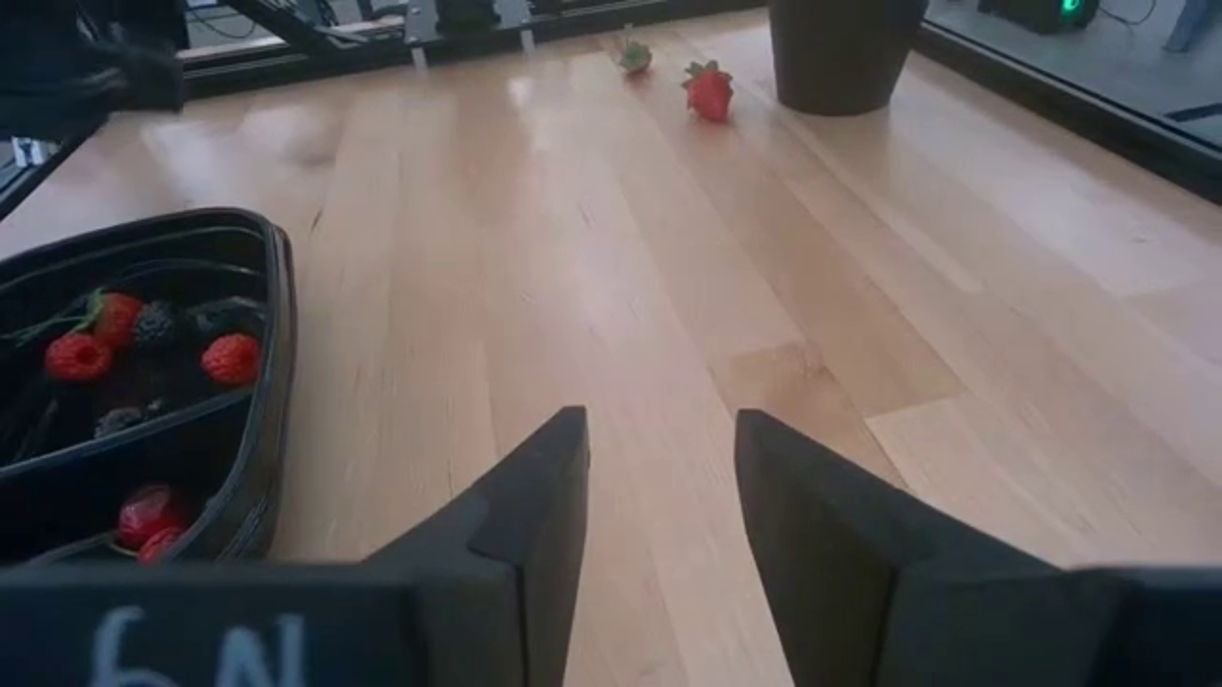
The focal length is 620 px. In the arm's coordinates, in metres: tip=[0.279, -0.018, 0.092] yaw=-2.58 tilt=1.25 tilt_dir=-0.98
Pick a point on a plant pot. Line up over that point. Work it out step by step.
Plant pot: pixel (842, 41)
Where the gripper would land: below the picture
Gap right in the picture: about 0.135 m
Gap up in the picture: about 0.358 m
Picture right, in the arm's axes = (cos(yaw), sin(yaw)) = (cos(-2.58), sin(-2.58)) = (-0.846, -0.533)
Picture up, in the arm's axes = (-sin(yaw), cos(yaw)) = (0.533, -0.846)
Move = gap right * picture right + gap up * picture up = 0.135 * (-0.846, -0.533) + 0.358 * (0.533, -0.846) = (0.077, -0.375) m
New position = tip + move = (0.279, -0.018) + (0.077, -0.375) = (0.356, -0.393) m
Distance to move = sqrt(0.077^2 + (-0.375)^2) = 0.383 m
Lined up before moving (within 0.02 m)? 0.383 >= 0.02, so no
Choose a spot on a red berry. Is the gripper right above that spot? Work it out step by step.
Red berry: pixel (79, 353)
Where the gripper would land: below the picture
Gap right in the picture: about -0.263 m
Gap up in the picture: about 0.142 m
Picture right, in the arm's axes = (cos(yaw), sin(yaw)) = (cos(-2.58), sin(-2.58)) = (-0.846, -0.533)
Picture up, in the arm's axes = (-sin(yaw), cos(yaw)) = (0.533, -0.846)
Move = gap right * picture right + gap up * picture up = -0.263 * (-0.846, -0.533) + 0.142 * (0.533, -0.846) = (0.298, 0.020) m
New position = tip + move = (0.279, -0.018) + (0.298, 0.020) = (0.577, 0.002) m
Distance to move = sqrt(0.298^2 + 0.020^2) = 0.299 m
Lined up (within 0.02 m)? 0.299 >= 0.02, so no
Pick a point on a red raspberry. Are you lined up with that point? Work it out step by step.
Red raspberry: pixel (121, 306)
Where the gripper would land: below the picture
Gap right in the picture: about -0.253 m
Gap up in the picture: about 0.166 m
Picture right, in the arm's axes = (cos(yaw), sin(yaw)) = (cos(-2.58), sin(-2.58)) = (-0.846, -0.533)
Picture up, in the arm's axes = (-sin(yaw), cos(yaw)) = (0.533, -0.846)
Move = gap right * picture right + gap up * picture up = -0.253 * (-0.846, -0.533) + 0.166 * (0.533, -0.846) = (0.303, -0.006) m
New position = tip + move = (0.279, -0.018) + (0.303, -0.006) = (0.582, -0.024) m
Distance to move = sqrt(0.303^2 + (-0.006)^2) = 0.303 m
Lined up (within 0.02 m)? 0.303 >= 0.02, so no
